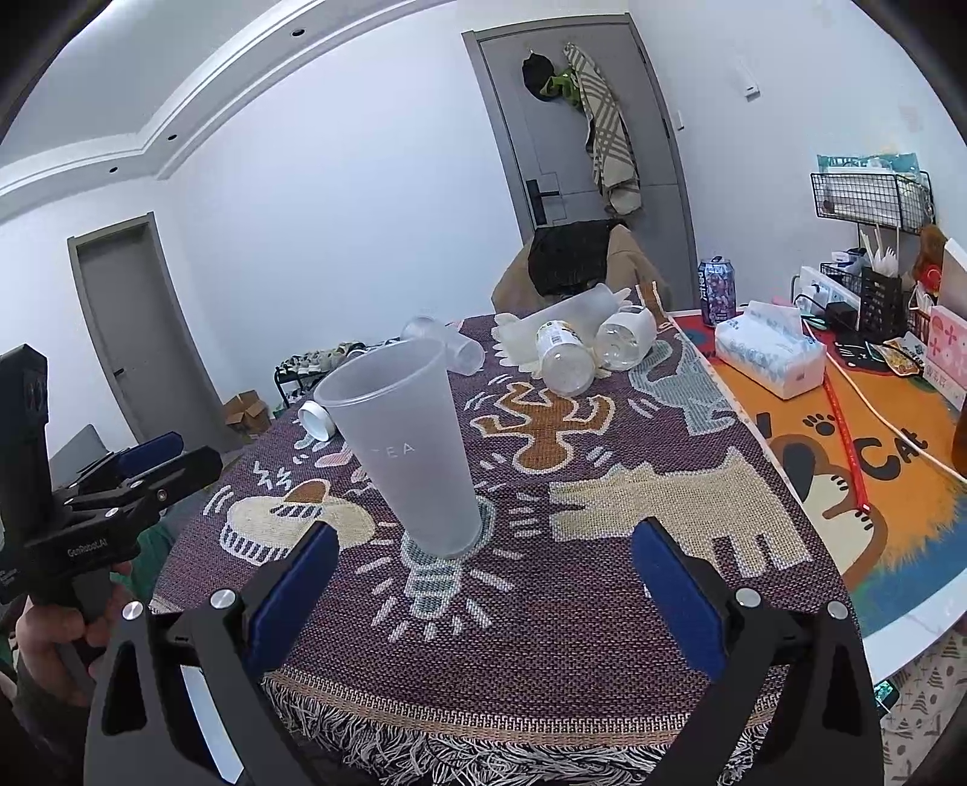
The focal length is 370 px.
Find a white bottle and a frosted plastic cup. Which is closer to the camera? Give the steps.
White bottle: at (565, 358), depth ≈ 41.8 cm
Frosted plastic cup: at (387, 399), depth ≈ 18.9 cm
Depths: 18.9 < 41.8
Answer: frosted plastic cup
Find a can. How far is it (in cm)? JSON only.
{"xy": [717, 277], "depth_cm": 47.1}
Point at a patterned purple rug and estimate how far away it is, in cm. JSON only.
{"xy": [521, 661], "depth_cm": 18.4}
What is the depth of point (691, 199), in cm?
138.8
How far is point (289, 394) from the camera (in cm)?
221.8
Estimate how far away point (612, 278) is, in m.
0.938
